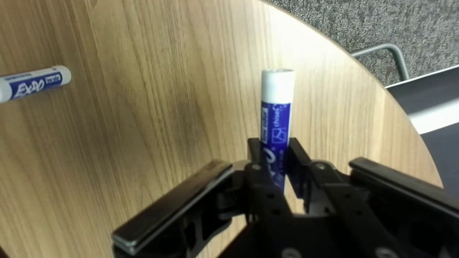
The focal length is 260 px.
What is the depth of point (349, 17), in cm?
93.1
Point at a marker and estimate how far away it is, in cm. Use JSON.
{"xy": [21, 84], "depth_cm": 18.7}
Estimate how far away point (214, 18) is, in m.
0.245
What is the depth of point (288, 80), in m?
0.143
